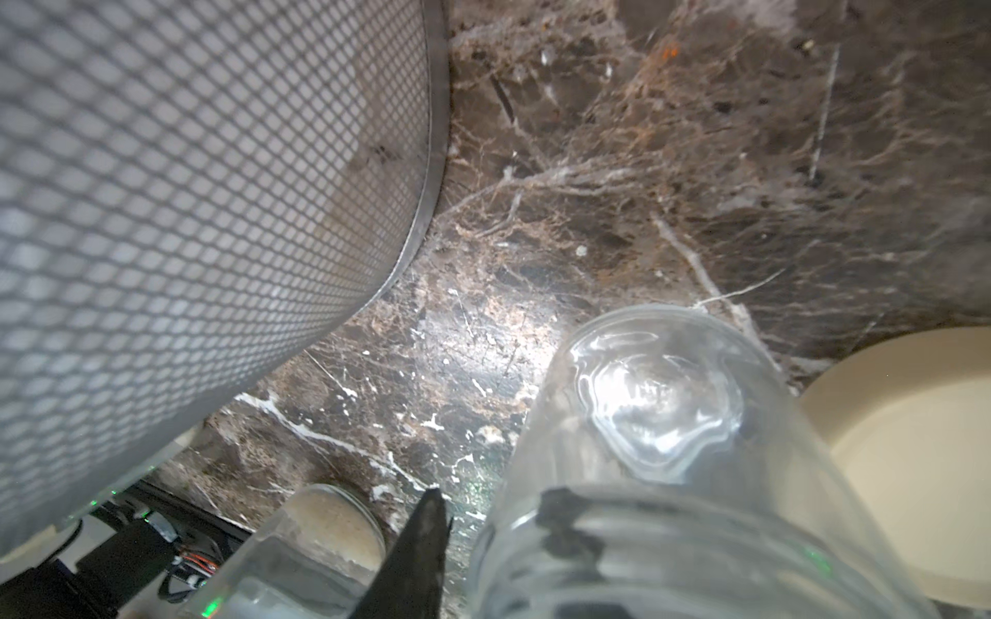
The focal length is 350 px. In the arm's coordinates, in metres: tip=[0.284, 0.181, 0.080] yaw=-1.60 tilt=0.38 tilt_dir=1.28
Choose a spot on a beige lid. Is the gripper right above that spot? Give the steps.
Beige lid: at (899, 407)
Spot straight below the gripper: (549, 378)
Offset right in the image: about 0.102 m
Offset up in the image: about 0.022 m, ignoring height (the point only appears below the landing spot because of the viewpoint)
Image right, in the arm's axes = (cos(yaw), sin(yaw)) = (cos(-1.60), sin(-1.60)) = (-0.029, -1.000)
Image up, in the arm's axes = (-sin(yaw), cos(yaw)) = (1.000, -0.029)
Move = offset right * image right + offset up * image up = 0.102 * (-0.029, -1.000) + 0.022 * (1.000, -0.029) = (0.019, -0.103) m
New position = tip + move = (0.284, 0.181) + (0.019, -0.103) = (0.303, 0.078) m
Length of the move = sqrt(0.019^2 + (-0.103)^2) = 0.105 m
Lined up (within 0.02 m)? 0.105 >= 0.02, so no
